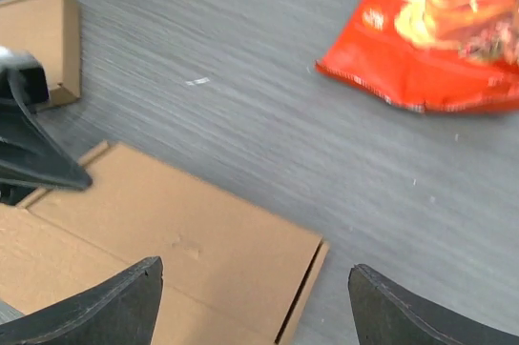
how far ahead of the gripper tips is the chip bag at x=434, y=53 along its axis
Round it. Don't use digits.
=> Twenty-six centimetres.
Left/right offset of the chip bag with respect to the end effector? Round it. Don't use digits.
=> Sixteen centimetres to the right.
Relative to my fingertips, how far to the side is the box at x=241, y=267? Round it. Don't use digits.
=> One centimetre to the left.
